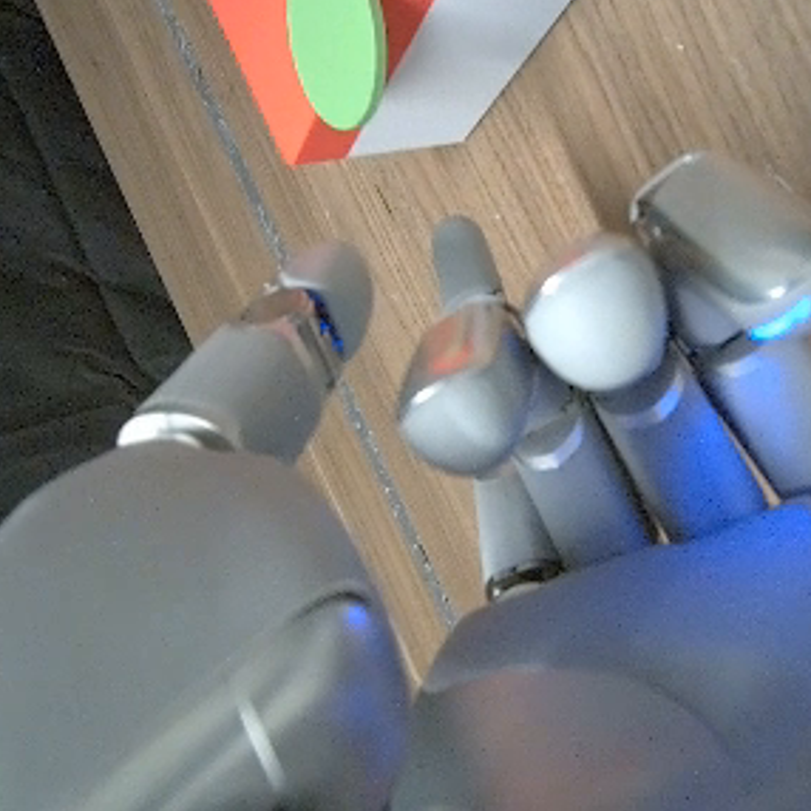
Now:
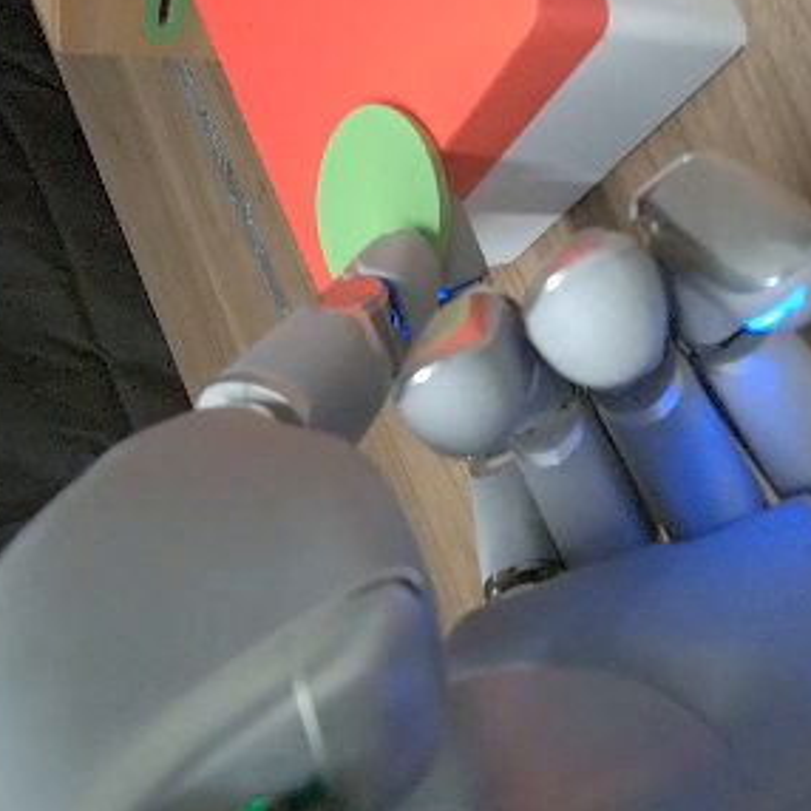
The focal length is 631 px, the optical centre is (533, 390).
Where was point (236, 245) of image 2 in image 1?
[210, 150]
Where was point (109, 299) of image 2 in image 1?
[95, 223]
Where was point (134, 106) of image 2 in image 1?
[107, 23]
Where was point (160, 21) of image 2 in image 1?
out of view
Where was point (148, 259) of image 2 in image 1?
[130, 180]
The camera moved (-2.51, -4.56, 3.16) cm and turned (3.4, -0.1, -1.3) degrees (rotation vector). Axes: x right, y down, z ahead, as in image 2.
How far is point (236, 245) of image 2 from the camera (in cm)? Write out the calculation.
Match in image 1: (210, 150)
Lens distortion: small, but non-square pixels can throw off triangulation
Depth by eye: about 43.3 cm
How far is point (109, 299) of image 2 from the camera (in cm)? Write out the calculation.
Match in image 1: (95, 223)
Lens distortion: small, but non-square pixels can throw off triangulation
Depth by eye: about 62.0 cm
